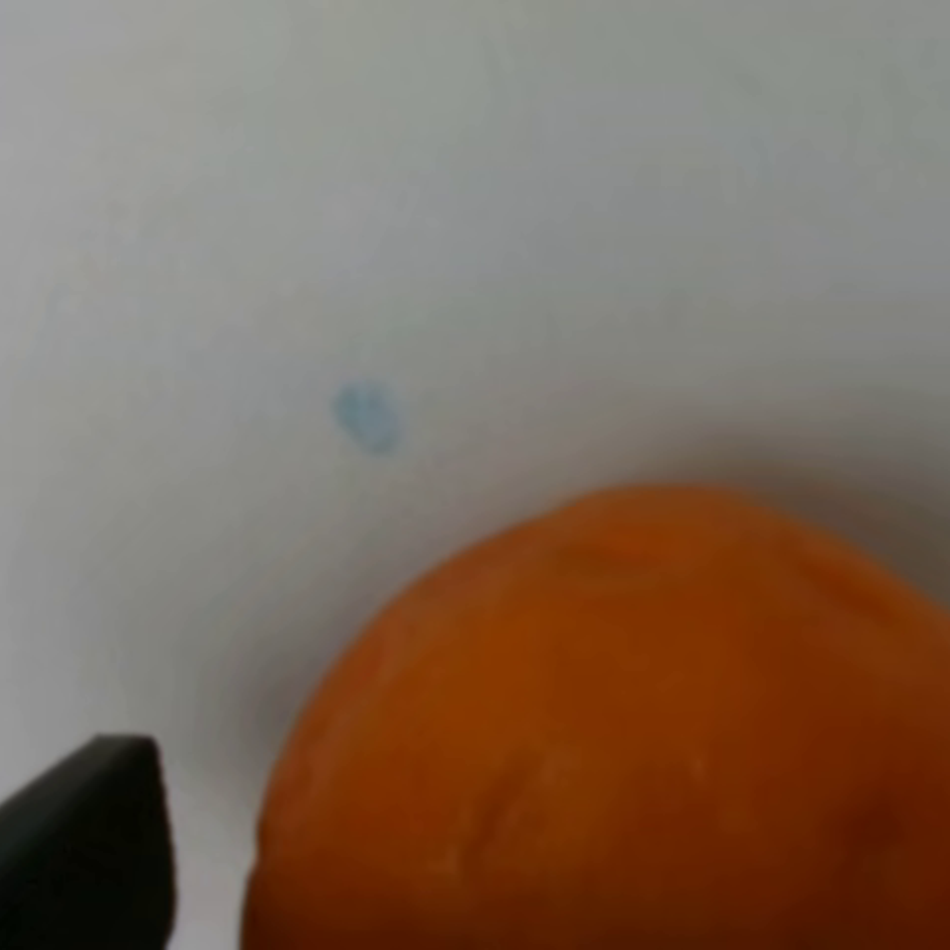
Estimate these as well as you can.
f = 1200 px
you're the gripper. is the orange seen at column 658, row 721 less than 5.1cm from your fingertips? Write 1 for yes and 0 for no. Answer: 1
